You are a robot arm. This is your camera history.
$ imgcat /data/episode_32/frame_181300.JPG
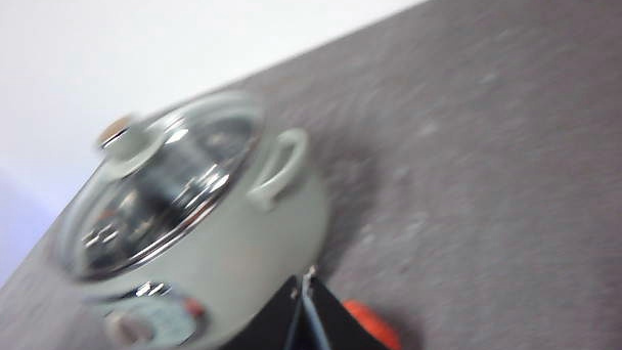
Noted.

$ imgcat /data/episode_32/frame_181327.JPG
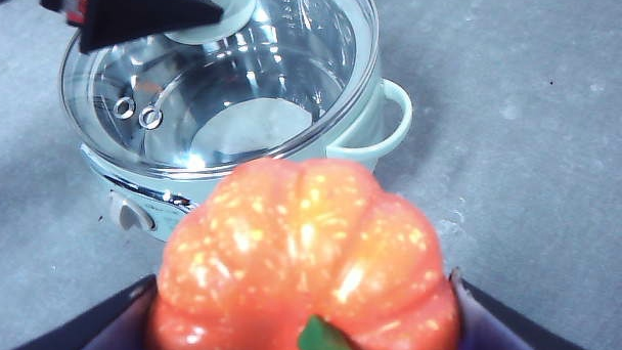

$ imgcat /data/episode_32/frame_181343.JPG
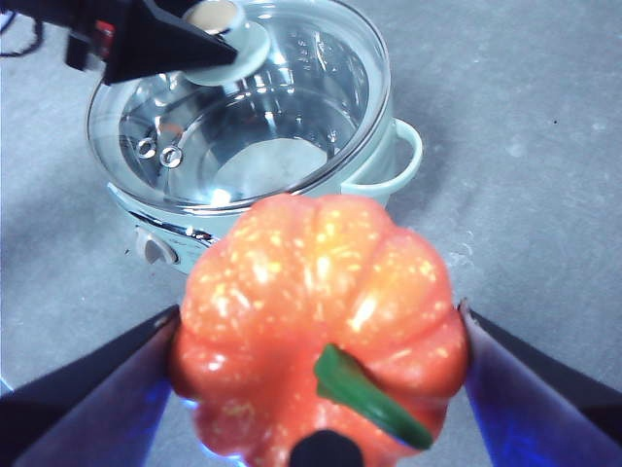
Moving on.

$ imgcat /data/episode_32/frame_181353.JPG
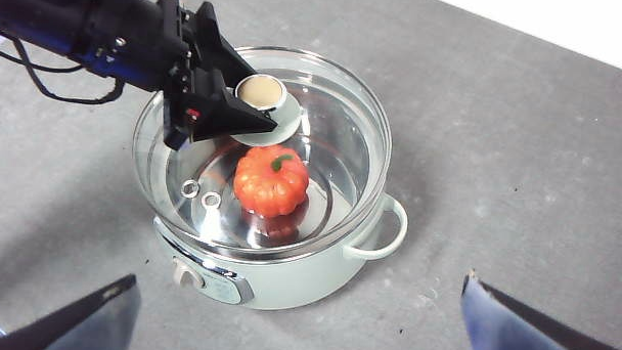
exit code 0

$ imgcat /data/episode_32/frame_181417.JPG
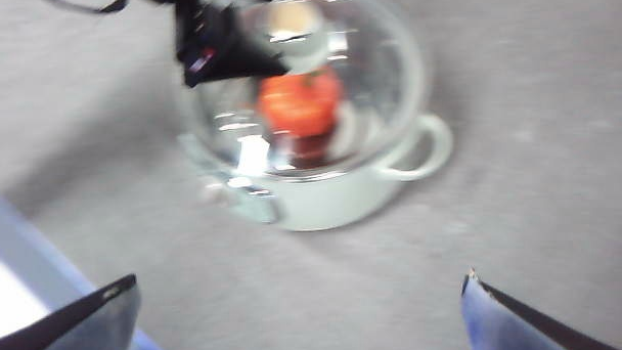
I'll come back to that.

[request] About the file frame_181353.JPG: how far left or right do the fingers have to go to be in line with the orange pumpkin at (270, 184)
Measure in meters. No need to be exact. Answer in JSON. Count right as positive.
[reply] {"right_m": -0.03}
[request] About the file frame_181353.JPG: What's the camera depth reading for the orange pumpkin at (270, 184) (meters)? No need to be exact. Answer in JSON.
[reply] {"answer_m": 0.47}
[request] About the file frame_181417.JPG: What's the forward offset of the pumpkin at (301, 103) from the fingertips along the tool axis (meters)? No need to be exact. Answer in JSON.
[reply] {"answer_m": 0.34}
